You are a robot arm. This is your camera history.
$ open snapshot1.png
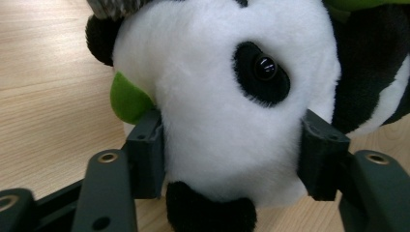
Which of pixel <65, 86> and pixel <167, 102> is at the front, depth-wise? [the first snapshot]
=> pixel <167, 102>
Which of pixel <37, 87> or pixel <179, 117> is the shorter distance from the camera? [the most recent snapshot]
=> pixel <179, 117>
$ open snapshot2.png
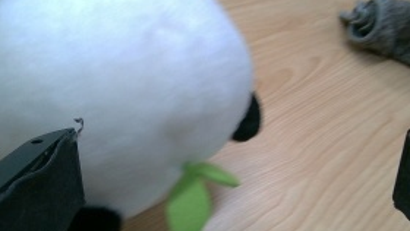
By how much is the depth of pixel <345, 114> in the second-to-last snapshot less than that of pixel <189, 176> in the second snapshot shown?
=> 2.7 cm
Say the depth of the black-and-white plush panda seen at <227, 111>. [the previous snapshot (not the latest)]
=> approx. 8.4 cm
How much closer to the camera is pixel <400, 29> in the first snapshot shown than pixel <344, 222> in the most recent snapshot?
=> 11.3 cm
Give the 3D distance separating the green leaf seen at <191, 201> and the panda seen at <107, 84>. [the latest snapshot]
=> approx. 5.8 cm
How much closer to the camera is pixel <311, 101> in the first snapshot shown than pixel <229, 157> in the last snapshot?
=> 13.5 cm
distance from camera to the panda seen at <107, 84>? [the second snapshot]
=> approx. 10.9 cm
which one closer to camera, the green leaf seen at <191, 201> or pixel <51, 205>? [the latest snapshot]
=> pixel <51, 205>
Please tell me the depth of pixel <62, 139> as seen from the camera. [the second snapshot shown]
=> approx. 8.2 cm
